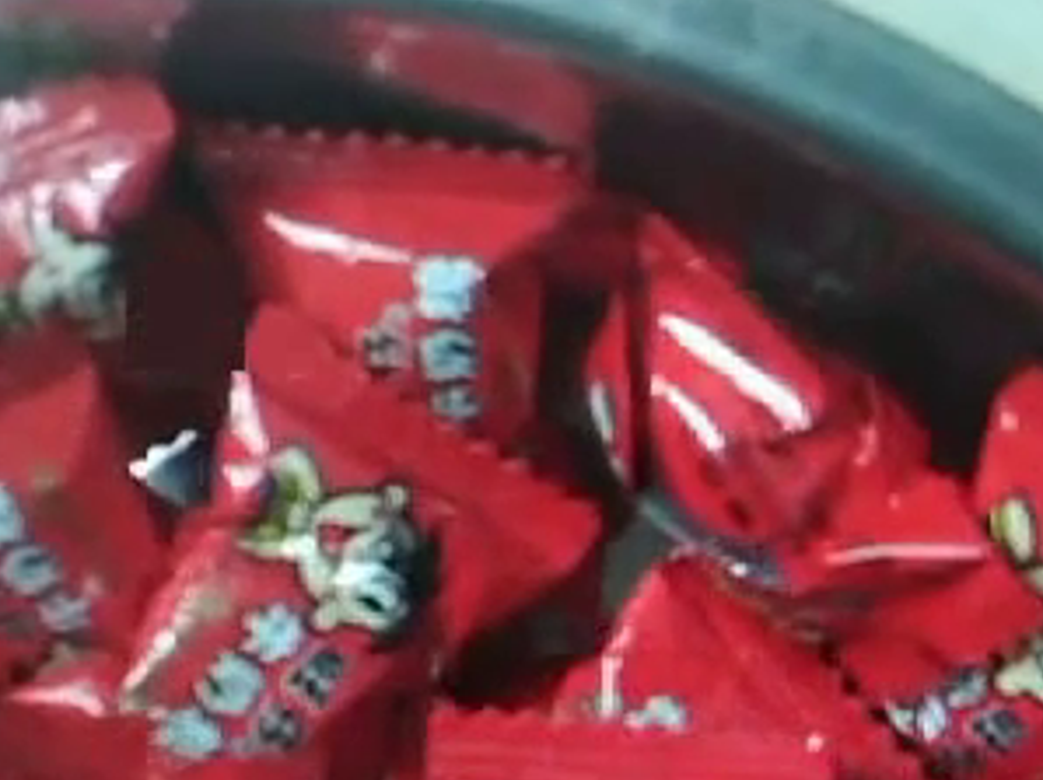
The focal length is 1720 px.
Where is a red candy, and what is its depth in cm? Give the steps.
Pixel: (407, 246)
Endpoints: (237, 235), (540, 305)
Span in the image = sqrt((540 - 237)**2 + (305 - 235)**2) = 311 px
True span ~ 2.3 cm
Depth = focal length * true span / span in the image = 1720 * 2.3 / 311 = 12.7 cm
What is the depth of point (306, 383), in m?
0.126
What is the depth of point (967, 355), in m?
0.118
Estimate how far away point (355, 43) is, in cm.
11.7
